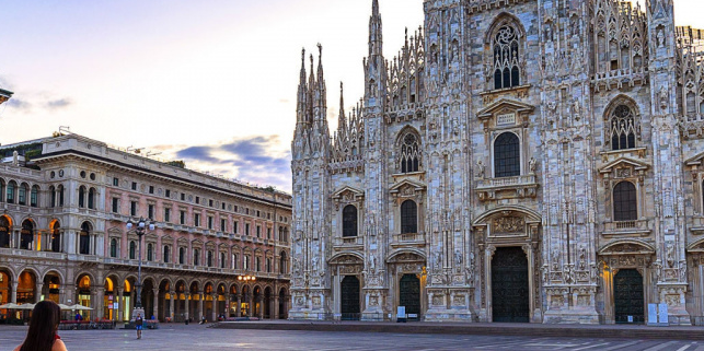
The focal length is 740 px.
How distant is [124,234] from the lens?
2583 inches

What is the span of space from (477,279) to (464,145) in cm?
870

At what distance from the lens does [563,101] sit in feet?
155

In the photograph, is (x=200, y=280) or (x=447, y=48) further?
(x=200, y=280)

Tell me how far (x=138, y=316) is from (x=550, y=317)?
24135 mm

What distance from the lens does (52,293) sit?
205 feet

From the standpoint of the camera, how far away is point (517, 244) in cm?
4811

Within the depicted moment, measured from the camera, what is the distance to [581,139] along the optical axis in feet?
153

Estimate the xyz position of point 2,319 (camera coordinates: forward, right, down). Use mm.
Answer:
(55894, -27773, 11466)

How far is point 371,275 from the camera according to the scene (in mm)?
51309

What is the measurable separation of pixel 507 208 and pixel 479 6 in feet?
46.1

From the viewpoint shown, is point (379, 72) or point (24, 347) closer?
point (24, 347)

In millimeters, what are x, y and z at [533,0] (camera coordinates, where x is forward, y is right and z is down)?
(50423, 11572, -11240)

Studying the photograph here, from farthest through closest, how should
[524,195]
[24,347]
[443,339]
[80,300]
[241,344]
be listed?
[80,300], [524,195], [443,339], [241,344], [24,347]

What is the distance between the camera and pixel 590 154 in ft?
152

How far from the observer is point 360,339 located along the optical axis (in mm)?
33801

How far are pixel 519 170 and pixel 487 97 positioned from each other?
530 centimetres

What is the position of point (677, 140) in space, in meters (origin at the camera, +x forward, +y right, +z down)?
(44.16, 18.06, -1.87)

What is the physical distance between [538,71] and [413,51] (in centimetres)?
920

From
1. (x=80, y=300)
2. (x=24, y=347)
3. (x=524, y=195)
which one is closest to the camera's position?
(x=24, y=347)

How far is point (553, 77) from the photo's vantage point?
47.7 meters

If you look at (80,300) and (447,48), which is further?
(80,300)

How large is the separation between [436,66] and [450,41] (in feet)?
6.33
